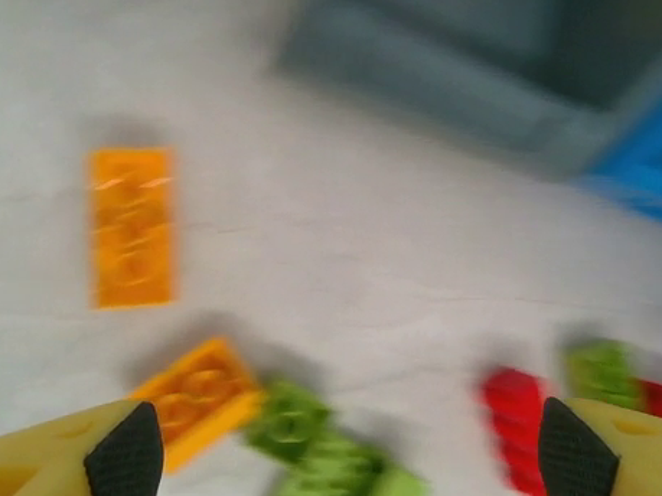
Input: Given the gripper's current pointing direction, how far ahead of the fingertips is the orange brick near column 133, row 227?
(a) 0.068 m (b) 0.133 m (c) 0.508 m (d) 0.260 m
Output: b
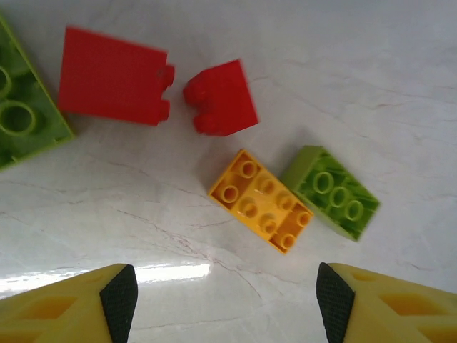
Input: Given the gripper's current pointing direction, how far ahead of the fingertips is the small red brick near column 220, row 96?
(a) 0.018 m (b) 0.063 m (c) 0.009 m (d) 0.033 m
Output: b
